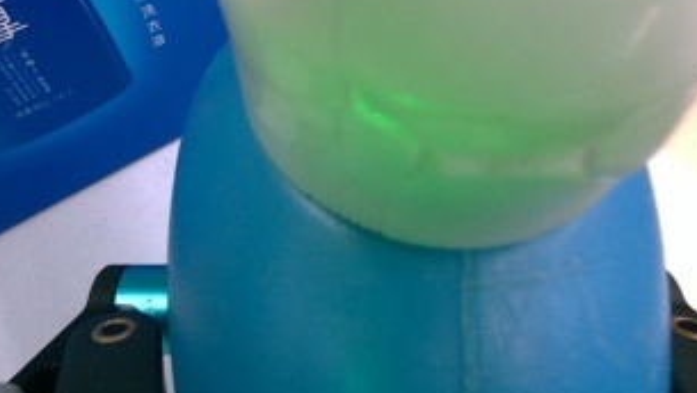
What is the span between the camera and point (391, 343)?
0.06 meters

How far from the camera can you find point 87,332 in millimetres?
76

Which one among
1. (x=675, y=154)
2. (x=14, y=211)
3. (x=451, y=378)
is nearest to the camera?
(x=451, y=378)

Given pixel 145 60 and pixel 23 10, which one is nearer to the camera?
pixel 23 10

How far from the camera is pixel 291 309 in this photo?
0.06m

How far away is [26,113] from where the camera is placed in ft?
0.59

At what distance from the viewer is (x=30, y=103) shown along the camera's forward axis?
179 mm

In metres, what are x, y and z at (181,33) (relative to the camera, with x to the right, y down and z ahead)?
(-0.069, -0.067, 0.201)

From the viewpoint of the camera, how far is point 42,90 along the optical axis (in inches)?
7.03

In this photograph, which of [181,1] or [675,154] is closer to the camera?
[181,1]

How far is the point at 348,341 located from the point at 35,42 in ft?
0.55

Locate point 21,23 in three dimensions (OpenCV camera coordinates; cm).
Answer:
(-10.7, -5.7, 15.6)

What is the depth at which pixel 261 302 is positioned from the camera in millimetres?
61

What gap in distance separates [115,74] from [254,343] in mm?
171

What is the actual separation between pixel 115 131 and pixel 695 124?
30.9 cm

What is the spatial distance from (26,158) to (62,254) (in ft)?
0.15

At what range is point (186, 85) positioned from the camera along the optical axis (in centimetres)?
22.5

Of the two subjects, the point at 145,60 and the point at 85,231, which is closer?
the point at 145,60

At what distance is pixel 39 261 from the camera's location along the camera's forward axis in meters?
0.21

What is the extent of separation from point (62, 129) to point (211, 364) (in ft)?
0.57

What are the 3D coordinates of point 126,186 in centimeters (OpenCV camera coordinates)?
(-10.7, -0.5, 23.4)

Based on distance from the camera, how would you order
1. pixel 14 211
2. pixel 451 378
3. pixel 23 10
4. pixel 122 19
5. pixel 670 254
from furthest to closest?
pixel 670 254 → pixel 14 211 → pixel 122 19 → pixel 23 10 → pixel 451 378
